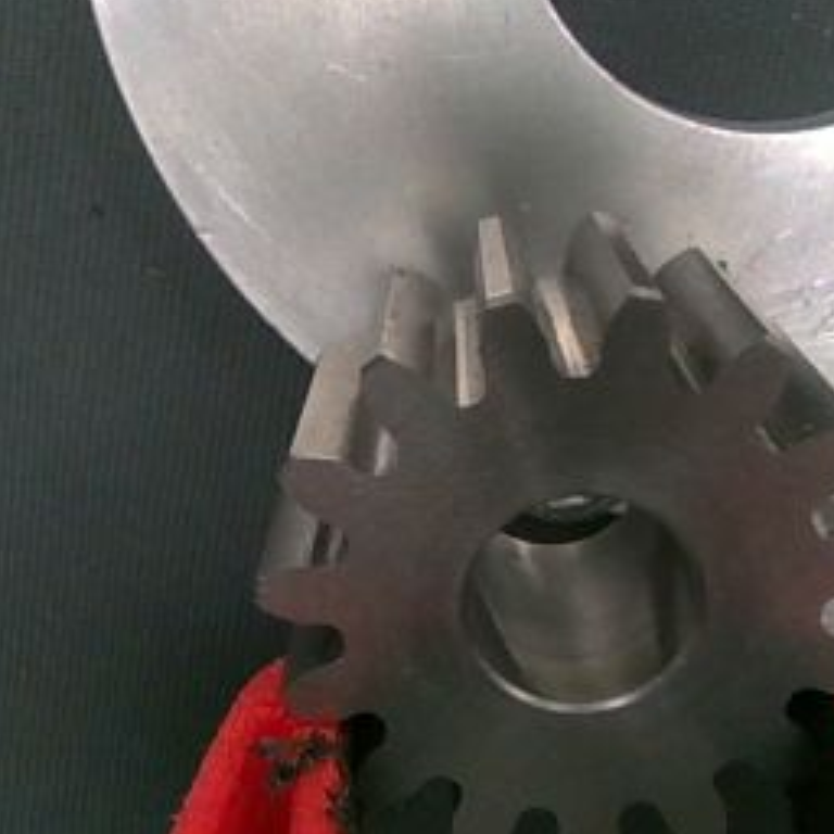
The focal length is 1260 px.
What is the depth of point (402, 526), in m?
0.079
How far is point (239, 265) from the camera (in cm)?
12.8
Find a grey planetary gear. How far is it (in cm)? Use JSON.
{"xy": [571, 552], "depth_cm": 9.8}
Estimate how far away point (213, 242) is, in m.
0.127
